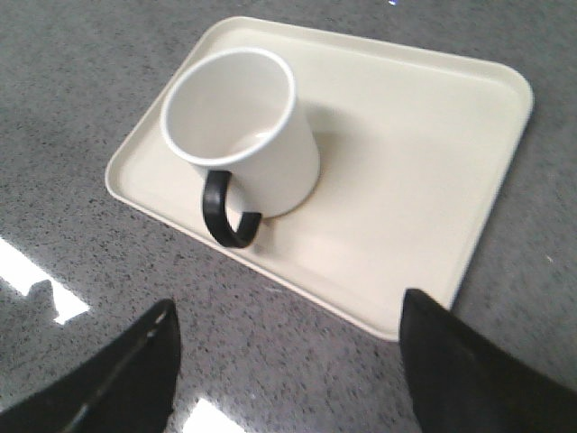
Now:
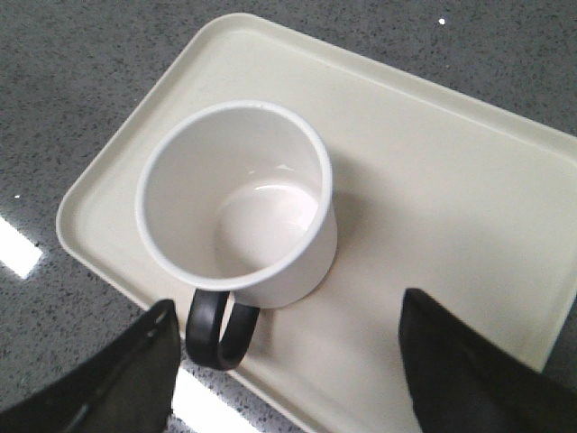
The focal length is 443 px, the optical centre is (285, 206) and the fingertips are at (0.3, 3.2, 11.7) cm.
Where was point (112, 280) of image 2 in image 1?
[151, 212]
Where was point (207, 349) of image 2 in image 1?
[219, 219]
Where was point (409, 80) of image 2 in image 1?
[367, 43]
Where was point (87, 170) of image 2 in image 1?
[127, 140]
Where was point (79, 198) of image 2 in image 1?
[122, 162]
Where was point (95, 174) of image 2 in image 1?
[133, 143]
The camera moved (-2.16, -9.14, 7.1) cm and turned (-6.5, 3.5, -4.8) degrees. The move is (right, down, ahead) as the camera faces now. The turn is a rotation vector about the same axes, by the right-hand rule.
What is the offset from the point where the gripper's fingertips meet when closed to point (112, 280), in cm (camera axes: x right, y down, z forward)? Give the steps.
Match in image 1: (151, 212)
Lens distortion: small
Without the rotation = (151, 212) rotated by (6.5, -3.5, 4.8) degrees = (122, 149)
Parallax in y = 149 - 280 = -131 px
Pixels from centre = 149 - 206 = -57 px
Depth = (focal length · move down - pixels from centre · move ahead) / parallax = (443 · (-9.14) - (-57) · 7.1) / (-131) = (-4049.02 - (-404.7)) / (-131) = -3644.32 / (-131) = 27.8 cm
Right of the camera = (x - centre x) · depth / focal length = (112 - 285) · 27.8 / 443 = -10.9 cm
Down from the camera = (y - centre y) · depth / focal length = (280 - 206) · 27.8 / 443 = 4.6 cm
Offset = (right, down, depth) - fingertips = (-10.9, 4.6, 27.8) - (0.3, 3.2, 11.7) = (-11.2, 1.4, 16.1) cm
Between the fingers? no
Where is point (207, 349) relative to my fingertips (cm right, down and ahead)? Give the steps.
Match in image 1: (219, 219)
Lens distortion: small
Without the rotation = (219, 219) rotated by (6.5, -3.5, 4.8) degrees = (192, 162)
Parallax in y = 162 - 349 = -187 px
Pixels from centre = 162 - 206 = -44 px
Depth = (focal length · move down - pixels from centre · move ahead) / parallax = (443 · (-9.14) - (-44) · 7.1) / (-187) = (-4049.02 - (-312.4)) / (-187) = -3736.62 / (-187) = 20.0 cm
Right of the camera = (x - centre x) · depth / focal length = (207 - 285) · 20.0 / 443 = -3.5 cm
Down from the camera = (y - centre y) · depth / focal length = (349 - 206) · 20.0 / 443 = 6.5 cm
Offset = (right, down, depth) - fingertips = (-3.5, 6.5, 20.0) - (0.3, 3.2, 11.7) = (-3.8, 3.3, 8.3) cm
Between the fingers? no
